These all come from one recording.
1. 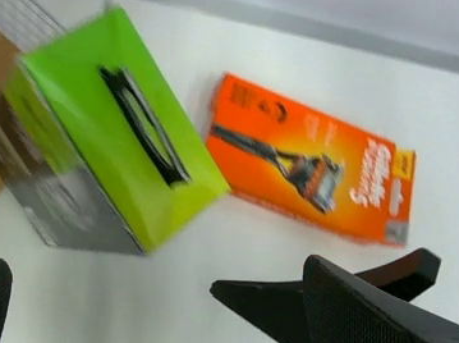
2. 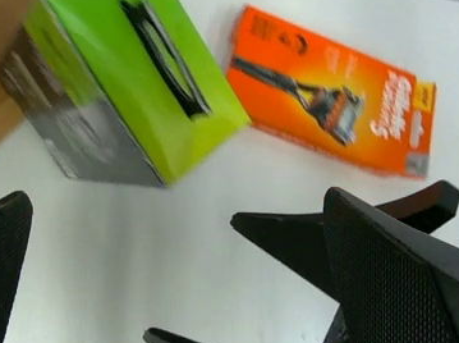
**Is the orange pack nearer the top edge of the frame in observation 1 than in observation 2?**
no

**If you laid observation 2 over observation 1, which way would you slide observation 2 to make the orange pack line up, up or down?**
down

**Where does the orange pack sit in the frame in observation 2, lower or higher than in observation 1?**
higher

